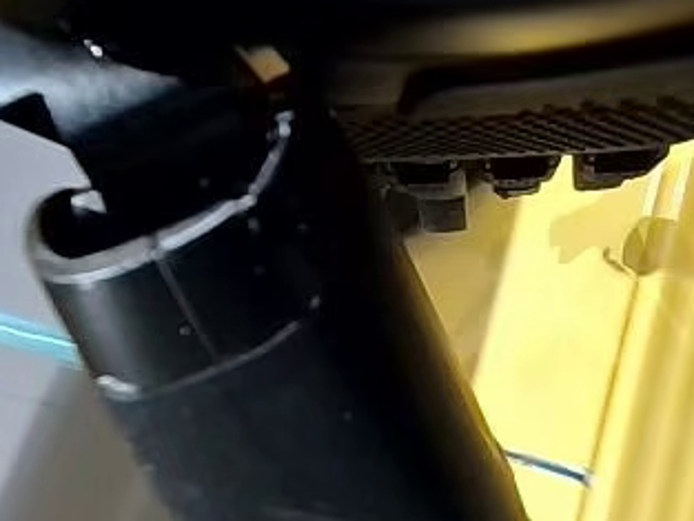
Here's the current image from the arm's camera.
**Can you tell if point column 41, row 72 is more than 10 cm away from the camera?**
no

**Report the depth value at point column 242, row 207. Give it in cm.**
5.3 cm

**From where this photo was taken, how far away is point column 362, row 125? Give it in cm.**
6.6 cm

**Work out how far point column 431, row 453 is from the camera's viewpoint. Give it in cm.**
6.0 cm

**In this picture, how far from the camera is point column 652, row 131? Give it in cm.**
6.9 cm

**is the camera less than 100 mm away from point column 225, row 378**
yes

